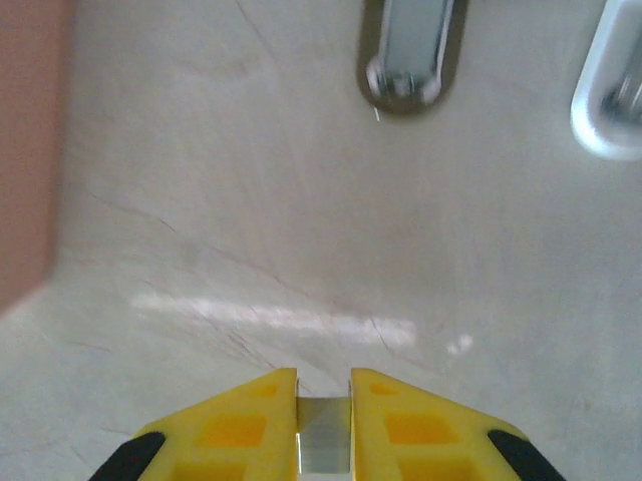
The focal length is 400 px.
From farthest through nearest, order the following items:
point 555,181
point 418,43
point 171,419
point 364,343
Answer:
1. point 364,343
2. point 555,181
3. point 418,43
4. point 171,419

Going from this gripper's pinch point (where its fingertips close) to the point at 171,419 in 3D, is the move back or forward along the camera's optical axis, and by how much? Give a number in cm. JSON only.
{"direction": "back", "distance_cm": 2.5}

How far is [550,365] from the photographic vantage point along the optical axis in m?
0.13

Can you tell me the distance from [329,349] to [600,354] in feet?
0.29

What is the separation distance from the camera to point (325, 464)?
85 mm

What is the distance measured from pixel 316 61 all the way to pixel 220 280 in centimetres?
7.8

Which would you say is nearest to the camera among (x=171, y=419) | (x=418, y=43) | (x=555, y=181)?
(x=171, y=419)

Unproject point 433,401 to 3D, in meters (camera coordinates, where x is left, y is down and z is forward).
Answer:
(-0.022, 0.029, 0.072)

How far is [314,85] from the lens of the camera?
118 mm

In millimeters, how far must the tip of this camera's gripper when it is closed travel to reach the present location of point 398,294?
49

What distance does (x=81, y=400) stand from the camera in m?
0.16

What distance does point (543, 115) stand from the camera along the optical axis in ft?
0.37

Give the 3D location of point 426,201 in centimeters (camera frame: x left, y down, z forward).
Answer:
(-3.4, -1.2, 12.2)

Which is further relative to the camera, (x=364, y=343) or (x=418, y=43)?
(x=364, y=343)

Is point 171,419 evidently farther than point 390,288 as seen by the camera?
No

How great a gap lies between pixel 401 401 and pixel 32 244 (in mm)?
126

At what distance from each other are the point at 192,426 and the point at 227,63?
101mm

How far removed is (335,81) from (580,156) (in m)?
0.07

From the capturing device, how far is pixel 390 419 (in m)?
0.07

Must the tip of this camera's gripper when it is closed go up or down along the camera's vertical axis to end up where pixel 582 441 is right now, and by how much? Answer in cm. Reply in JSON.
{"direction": "down", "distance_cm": 3.4}

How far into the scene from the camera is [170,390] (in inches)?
5.97

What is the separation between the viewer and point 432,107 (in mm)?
113

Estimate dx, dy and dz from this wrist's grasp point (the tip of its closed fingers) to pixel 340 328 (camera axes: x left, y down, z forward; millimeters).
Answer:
(-7, -5, 43)

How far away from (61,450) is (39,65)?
153 mm

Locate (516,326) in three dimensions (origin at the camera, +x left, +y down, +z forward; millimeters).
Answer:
(-65, 28, 128)

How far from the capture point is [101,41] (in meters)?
0.12

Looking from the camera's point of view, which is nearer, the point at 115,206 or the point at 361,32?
the point at 361,32
